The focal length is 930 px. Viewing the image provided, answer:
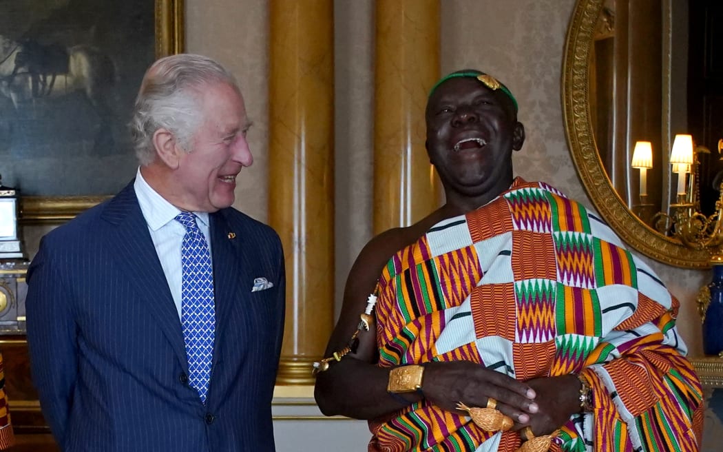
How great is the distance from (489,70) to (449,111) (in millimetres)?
3189

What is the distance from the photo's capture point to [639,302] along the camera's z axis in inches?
88.8

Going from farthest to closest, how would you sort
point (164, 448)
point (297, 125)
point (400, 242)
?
point (297, 125) → point (400, 242) → point (164, 448)

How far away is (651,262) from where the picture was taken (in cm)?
535

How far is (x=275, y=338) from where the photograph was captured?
2531 millimetres

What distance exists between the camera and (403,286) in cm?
227

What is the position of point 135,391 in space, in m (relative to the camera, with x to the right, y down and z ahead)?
(-0.52, 0.38, 2.13)

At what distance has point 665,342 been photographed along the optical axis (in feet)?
7.48

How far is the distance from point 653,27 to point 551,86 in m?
0.65

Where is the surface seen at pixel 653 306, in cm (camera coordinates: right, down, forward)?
(71, 20, 226)

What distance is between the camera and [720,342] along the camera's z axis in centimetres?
477

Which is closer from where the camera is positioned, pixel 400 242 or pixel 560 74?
pixel 400 242

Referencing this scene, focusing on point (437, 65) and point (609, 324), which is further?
point (437, 65)

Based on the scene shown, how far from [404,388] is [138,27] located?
3969mm

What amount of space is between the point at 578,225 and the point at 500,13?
3493mm

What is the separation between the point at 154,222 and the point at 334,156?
3.00m

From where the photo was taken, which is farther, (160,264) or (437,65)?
(437,65)

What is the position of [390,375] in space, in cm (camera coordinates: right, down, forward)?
(7, 35, 218)

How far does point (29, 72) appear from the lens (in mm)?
5492

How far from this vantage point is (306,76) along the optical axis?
5094mm

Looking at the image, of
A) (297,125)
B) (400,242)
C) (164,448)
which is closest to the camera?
(164,448)

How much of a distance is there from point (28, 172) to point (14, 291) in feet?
2.55

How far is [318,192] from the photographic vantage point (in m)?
5.12
